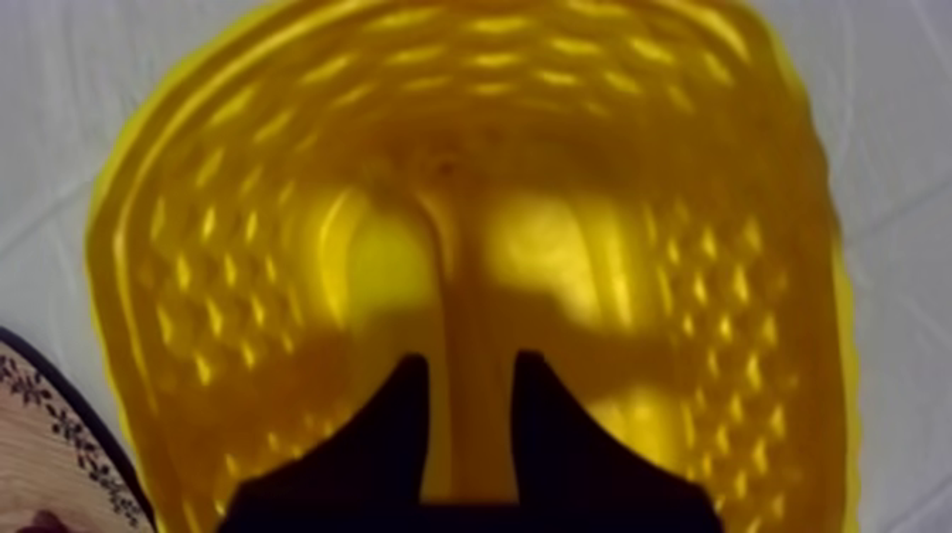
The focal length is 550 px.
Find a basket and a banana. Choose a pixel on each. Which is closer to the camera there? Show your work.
Basket: pixel (199, 213), depth ~ 15.2 cm
Banana: pixel (393, 272), depth ~ 21.8 cm
Compare the depths: 15.2 < 21.8
Answer: basket
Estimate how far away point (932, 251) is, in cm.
22.4
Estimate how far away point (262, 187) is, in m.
0.178
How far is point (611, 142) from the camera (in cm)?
20.0
